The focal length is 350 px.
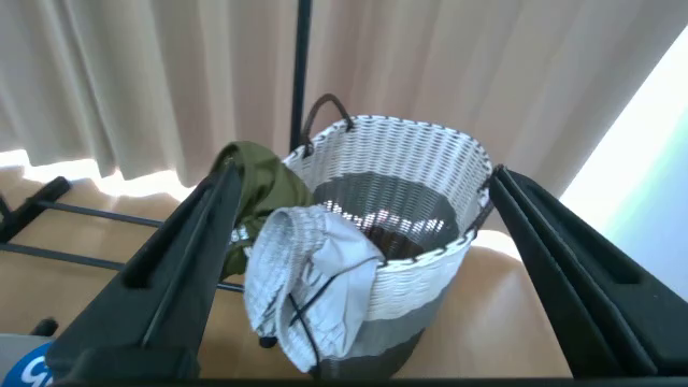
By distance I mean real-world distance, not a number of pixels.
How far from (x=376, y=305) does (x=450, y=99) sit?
2.223 ft

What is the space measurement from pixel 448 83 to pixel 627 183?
474 mm

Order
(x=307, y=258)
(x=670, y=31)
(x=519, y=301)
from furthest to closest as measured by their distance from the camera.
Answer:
(x=519, y=301) → (x=670, y=31) → (x=307, y=258)

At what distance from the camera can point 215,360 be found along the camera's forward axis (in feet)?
2.26

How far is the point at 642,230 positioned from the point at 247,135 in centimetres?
95.8

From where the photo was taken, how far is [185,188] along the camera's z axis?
40.44 inches

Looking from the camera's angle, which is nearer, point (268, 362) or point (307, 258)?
point (307, 258)

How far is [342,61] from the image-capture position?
2.765 feet

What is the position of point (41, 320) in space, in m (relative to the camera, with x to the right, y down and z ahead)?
(-0.599, 0.253, 0.687)

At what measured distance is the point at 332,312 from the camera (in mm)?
381

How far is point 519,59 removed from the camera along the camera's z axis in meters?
0.88

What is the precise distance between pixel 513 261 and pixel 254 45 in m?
0.91

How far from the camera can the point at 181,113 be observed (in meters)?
0.89

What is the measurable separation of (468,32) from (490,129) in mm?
299

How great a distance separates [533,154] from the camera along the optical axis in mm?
971

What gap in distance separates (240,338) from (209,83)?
605 mm

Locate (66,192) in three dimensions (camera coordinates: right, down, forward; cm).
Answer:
(-76.3, -0.3, 95.5)

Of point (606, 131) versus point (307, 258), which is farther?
point (606, 131)

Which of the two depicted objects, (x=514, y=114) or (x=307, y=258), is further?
(x=514, y=114)

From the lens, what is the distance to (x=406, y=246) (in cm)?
81.1

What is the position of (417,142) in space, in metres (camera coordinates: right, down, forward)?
(0.160, -0.109, 0.742)

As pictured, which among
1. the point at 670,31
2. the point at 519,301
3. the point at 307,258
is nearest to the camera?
the point at 307,258

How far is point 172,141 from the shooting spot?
95.0 centimetres
